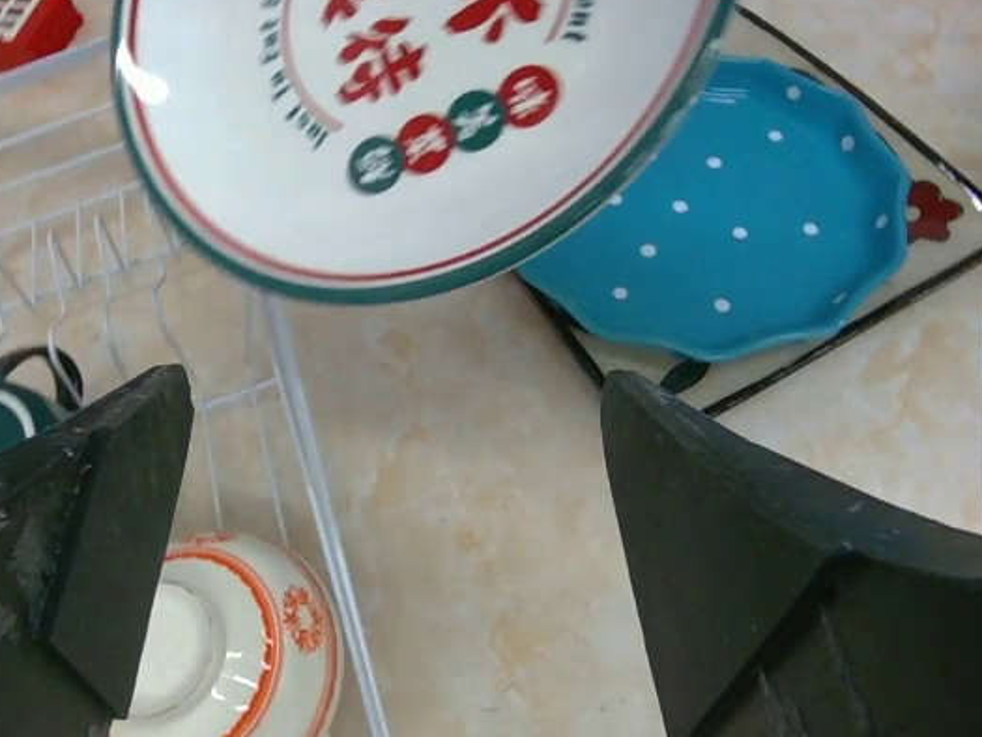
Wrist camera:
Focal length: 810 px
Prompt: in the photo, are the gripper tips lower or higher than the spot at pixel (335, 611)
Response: higher

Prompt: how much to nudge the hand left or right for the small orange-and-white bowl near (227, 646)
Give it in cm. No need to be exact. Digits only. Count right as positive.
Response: -6

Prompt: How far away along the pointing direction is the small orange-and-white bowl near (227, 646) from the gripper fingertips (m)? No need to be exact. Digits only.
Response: 0.01

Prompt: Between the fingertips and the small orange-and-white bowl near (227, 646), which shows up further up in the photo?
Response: the fingertips

